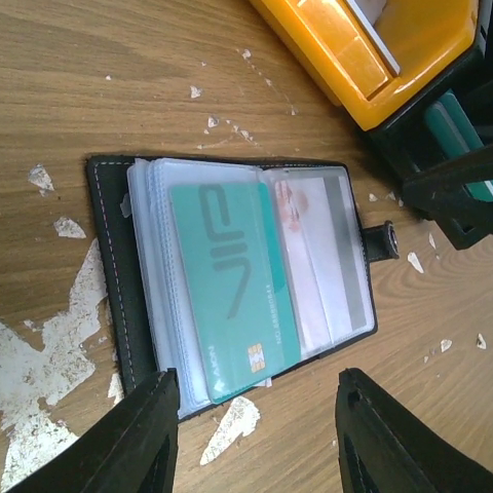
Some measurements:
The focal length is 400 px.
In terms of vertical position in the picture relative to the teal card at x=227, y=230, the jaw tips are further down.
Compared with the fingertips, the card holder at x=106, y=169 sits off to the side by 0.056 m left.
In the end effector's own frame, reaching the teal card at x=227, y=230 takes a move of 0.012 m left, 0.007 m up and 0.084 m forward.
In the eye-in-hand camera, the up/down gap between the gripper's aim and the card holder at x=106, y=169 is 0.035 m up.
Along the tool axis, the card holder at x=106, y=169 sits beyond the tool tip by 0.076 m.
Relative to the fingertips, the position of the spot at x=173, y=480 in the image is lower.
